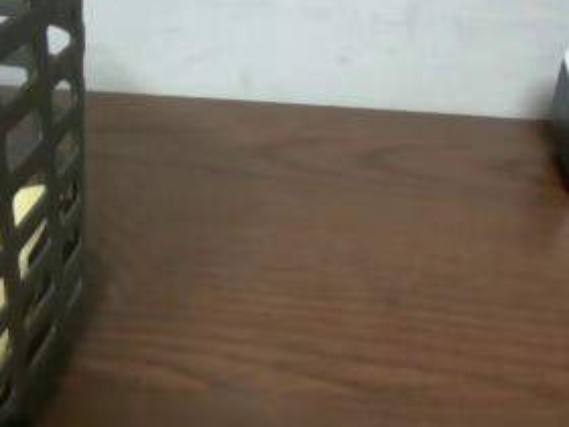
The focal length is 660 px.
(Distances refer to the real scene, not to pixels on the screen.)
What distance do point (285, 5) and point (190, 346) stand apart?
330mm

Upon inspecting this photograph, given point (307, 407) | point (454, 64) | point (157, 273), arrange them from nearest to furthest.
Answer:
point (307, 407) < point (157, 273) < point (454, 64)

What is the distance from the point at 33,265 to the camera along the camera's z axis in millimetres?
277

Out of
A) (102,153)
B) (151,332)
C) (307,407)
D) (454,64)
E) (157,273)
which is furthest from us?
(454,64)

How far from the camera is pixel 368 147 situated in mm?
540

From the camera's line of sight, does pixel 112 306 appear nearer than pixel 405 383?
No

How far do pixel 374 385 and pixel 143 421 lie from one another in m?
0.109

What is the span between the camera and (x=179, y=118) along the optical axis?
572 mm

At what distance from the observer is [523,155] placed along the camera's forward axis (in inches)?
21.21

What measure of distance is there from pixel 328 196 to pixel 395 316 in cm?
13.0

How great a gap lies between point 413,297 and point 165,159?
22.9 centimetres

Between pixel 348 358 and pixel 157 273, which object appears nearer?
pixel 348 358

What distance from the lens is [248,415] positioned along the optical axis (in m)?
0.305

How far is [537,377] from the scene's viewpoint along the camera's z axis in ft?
1.070

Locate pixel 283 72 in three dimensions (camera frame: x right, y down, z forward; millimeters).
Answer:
(0, -126, 591)

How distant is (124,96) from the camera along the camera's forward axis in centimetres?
60.9

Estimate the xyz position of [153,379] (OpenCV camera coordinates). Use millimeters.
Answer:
(-62, 80, 323)

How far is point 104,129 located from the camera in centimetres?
55.1

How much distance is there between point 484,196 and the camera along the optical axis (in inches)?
18.82

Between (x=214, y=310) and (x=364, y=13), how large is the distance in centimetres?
31.3

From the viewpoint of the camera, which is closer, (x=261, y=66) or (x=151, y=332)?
(x=151, y=332)

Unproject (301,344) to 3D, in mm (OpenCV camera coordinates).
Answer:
(10, 68, 344)

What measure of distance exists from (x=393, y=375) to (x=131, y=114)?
13.79 inches
